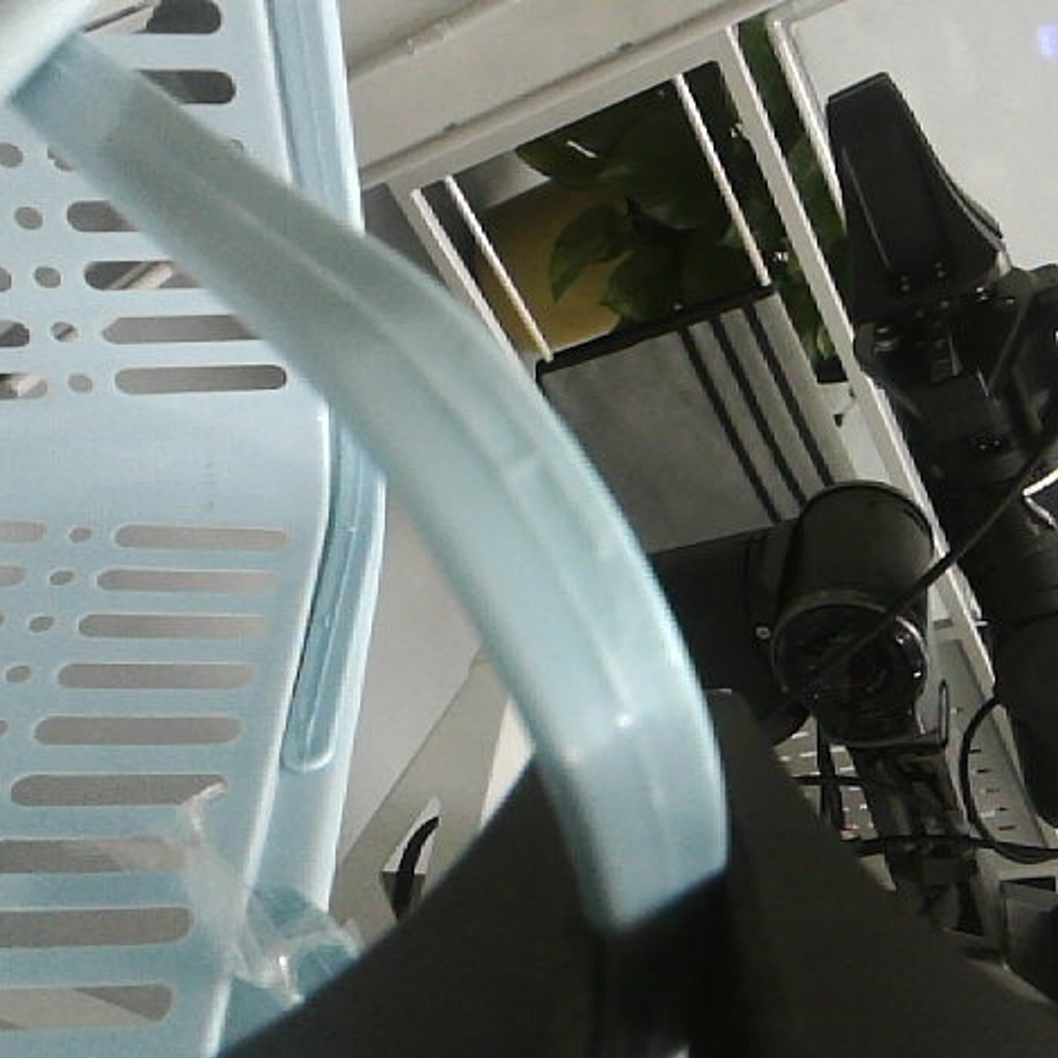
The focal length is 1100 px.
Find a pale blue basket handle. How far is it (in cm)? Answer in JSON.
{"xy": [496, 518], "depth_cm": 7.7}
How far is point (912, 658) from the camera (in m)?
0.471
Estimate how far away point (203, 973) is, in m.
0.222
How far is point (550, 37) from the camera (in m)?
1.245
